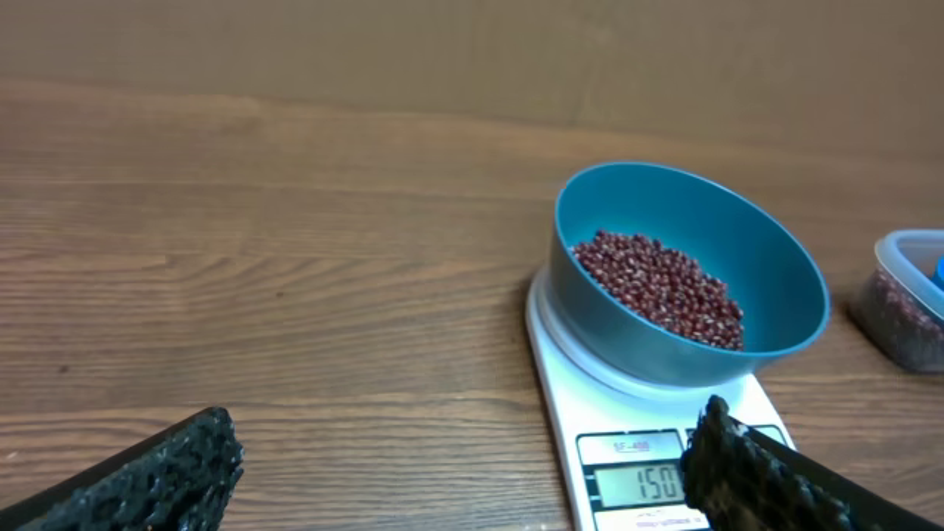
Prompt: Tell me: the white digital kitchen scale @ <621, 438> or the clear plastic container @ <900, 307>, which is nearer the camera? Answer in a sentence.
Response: Between the white digital kitchen scale @ <621, 438> and the clear plastic container @ <900, 307>, the one that comes first in depth is the white digital kitchen scale.

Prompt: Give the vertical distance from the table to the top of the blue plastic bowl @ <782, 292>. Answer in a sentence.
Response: Measured up from the table, the highest point of the blue plastic bowl @ <782, 292> is at 0.100 m.

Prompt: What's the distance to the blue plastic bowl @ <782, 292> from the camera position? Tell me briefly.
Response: The depth of the blue plastic bowl @ <782, 292> is 0.310 m.

